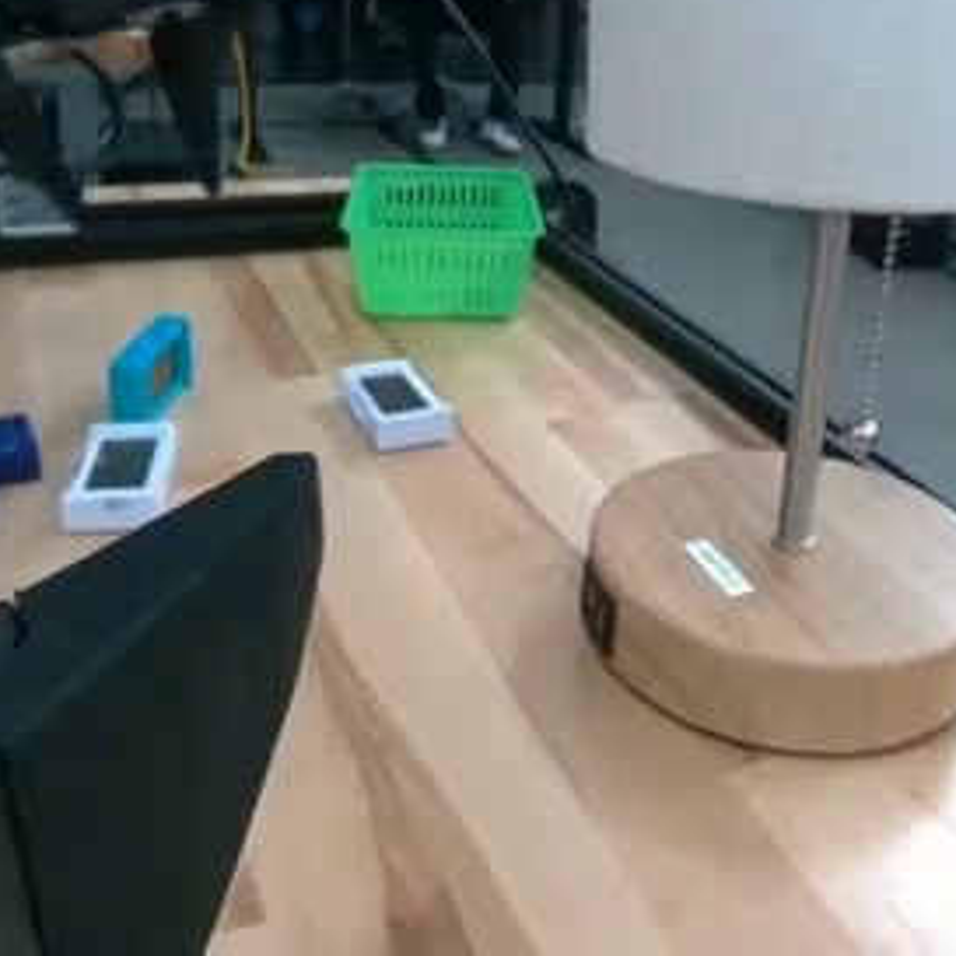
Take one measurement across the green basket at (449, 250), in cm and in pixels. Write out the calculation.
Physical size ≈ 10.2 cm
Edges: (351, 241), (534, 241)
Size in pixels = 534 − 351 = 183 px
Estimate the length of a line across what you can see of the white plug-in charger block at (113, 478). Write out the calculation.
Physical size ≈ 3.7 cm
Edges: (75, 478), (173, 478)
Size in pixels = 173 − 75 = 98 px
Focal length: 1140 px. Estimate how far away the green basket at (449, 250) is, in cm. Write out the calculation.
Depth = focal length × physical size ÷ size in pixels = 1140 × 10.2 ÷ 183 = 63.5 cm
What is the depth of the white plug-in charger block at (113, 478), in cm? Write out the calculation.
Depth = focal length × physical size ÷ size in pixels = 1140 × 3.7 ÷ 98 = 43.0 cm
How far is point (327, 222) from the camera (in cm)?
77.6
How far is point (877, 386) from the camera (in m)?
2.78
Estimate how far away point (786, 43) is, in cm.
26.9
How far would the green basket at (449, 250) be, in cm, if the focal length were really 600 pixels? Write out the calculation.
Depth = focal length × physical size ÷ size in pixels = 600 × 10.2 ÷ 183 = 33.4 cm
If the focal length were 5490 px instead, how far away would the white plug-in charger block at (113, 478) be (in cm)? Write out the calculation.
Depth = focal length × physical size ÷ size in pixels = 5490 × 3.7 ÷ 98 = 207.3 cm
